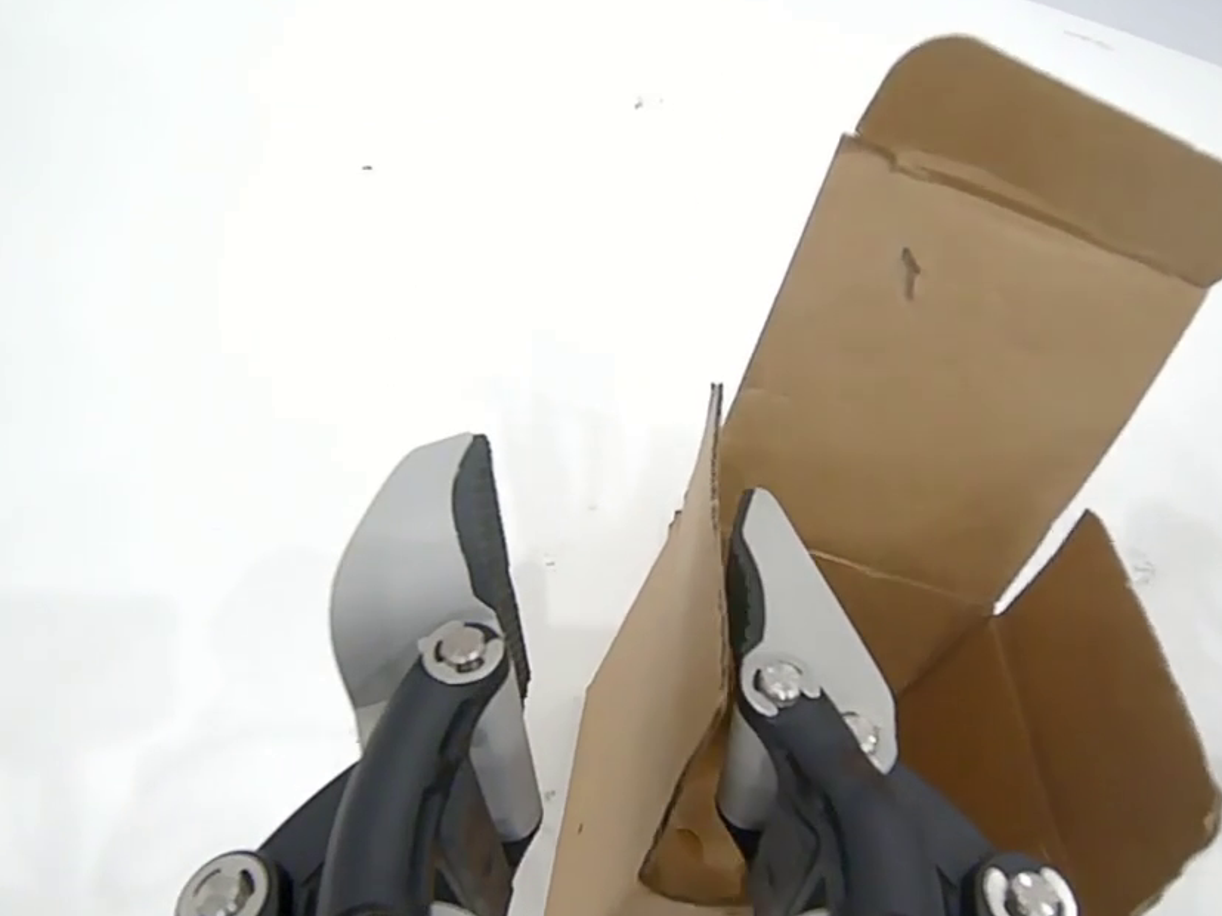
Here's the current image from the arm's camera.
width of the shorter panel at column 1108, row 736?
A) 2.9 cm
B) 1.6 cm
C) 0.9 cm
Answer: A
Where along the depth axis is the shorter panel at column 1108, row 736, counting from the camera?
A) 6.6 cm
B) 12.1 cm
C) 22.3 cm
D) 41.0 cm
Answer: B
What would a ruler say the shorter panel at column 1108, row 736 is, lengthwise?
A) 6.6 cm
B) 3.4 cm
Answer: A
